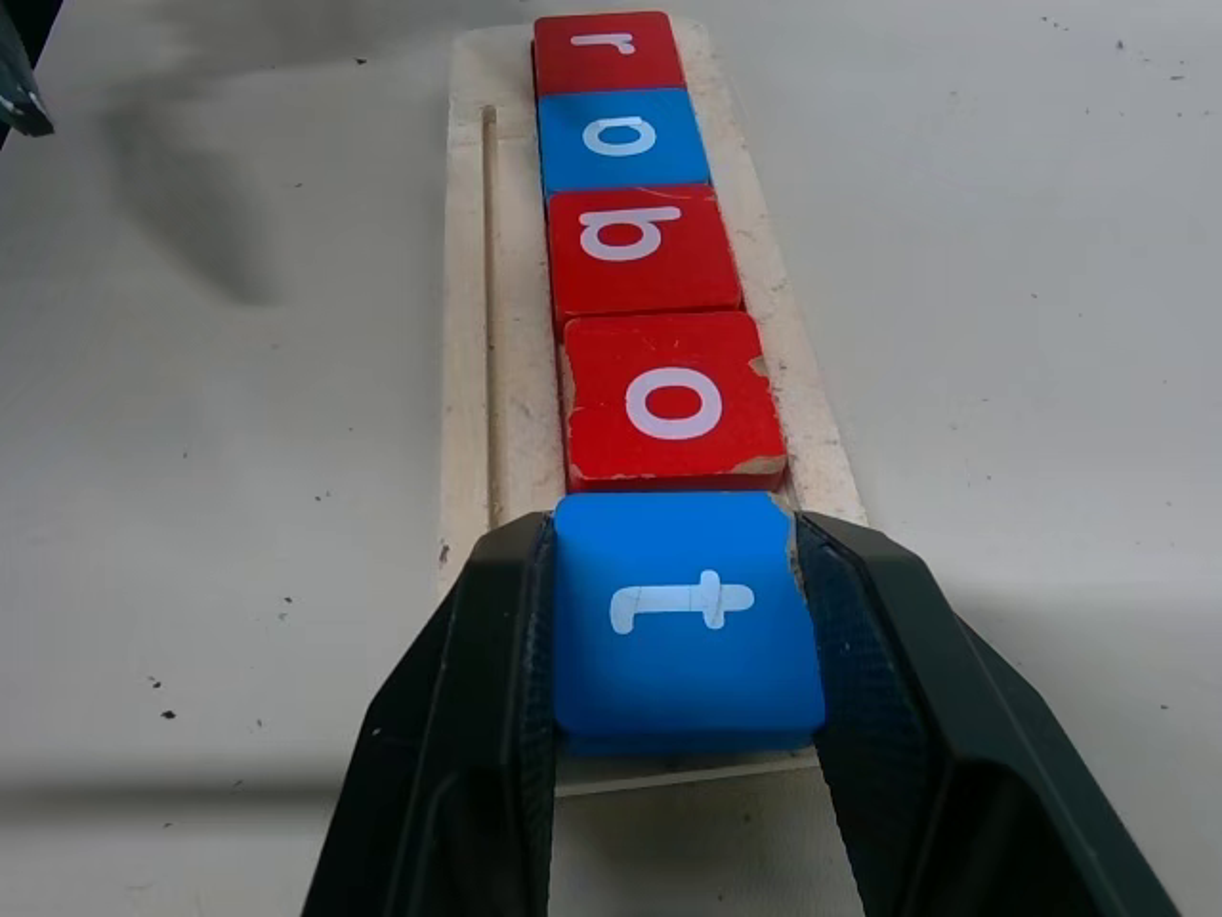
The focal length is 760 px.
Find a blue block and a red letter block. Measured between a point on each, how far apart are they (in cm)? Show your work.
Blue block: at (701, 663), depth ≈ 8.3 cm
Red letter block: at (669, 396), depth ≈ 11.1 cm
Difference in the image plane ≈ 3.2 cm
Depth difference = 11.1 − 8.3 = 2.8 cm
Straight-line distance = √(difference in the image plane² + depth difference²) = √(3.2² + 2.8²) = 4.3 cm
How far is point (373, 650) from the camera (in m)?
0.102
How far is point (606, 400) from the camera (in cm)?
11.1
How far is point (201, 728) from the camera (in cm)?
9.6
